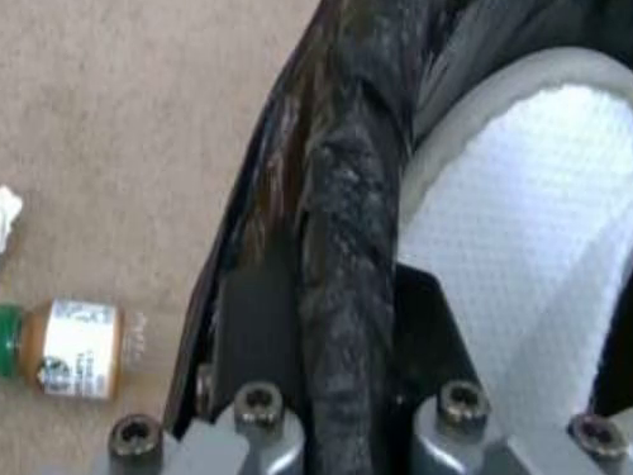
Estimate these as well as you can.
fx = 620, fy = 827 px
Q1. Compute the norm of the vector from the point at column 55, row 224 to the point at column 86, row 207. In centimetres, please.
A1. 3.1 centimetres.

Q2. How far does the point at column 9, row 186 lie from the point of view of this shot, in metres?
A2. 0.518 metres.

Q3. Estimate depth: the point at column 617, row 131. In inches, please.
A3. 7.2 inches.

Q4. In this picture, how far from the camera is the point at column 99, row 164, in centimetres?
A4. 56.3 centimetres.

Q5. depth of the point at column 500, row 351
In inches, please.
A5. 7.4 inches.

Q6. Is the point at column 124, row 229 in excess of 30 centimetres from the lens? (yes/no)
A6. Yes.

